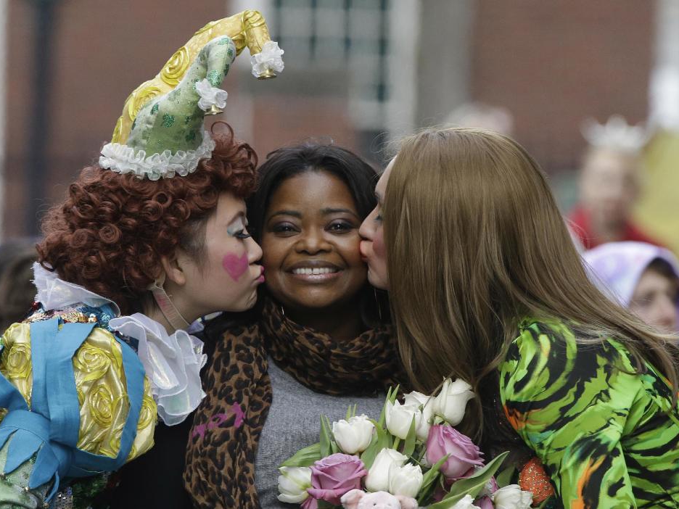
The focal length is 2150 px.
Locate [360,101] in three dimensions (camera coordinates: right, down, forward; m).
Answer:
(0.24, -1.78, 24.86)

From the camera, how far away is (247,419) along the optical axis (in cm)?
677

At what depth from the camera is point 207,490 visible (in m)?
6.52

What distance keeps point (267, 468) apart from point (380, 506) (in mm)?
1100

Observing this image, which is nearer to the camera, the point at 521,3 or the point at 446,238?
the point at 446,238

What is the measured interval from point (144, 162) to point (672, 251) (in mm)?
15027

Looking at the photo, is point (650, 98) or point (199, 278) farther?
point (650, 98)

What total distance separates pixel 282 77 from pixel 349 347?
13520 millimetres

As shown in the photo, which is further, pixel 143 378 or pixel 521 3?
pixel 521 3

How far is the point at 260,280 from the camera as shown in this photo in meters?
7.25

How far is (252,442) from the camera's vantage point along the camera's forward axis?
6.68 m

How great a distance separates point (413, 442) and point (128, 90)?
60.0 ft

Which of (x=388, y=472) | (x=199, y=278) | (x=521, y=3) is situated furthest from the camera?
(x=521, y=3)

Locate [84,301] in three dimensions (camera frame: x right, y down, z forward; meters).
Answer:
(-0.79, 0.14, 6.65)

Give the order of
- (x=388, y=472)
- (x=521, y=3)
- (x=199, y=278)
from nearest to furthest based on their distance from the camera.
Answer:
(x=388, y=472) → (x=199, y=278) → (x=521, y=3)

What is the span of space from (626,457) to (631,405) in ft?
0.87

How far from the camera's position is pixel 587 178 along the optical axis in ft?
47.6

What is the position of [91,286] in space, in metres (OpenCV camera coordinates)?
(-0.78, 0.10, 6.77)

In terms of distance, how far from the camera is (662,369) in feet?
20.7

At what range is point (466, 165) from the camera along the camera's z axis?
6542mm

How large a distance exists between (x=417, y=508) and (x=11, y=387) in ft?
3.81

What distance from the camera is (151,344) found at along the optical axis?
22.1ft

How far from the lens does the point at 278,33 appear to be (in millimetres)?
24798
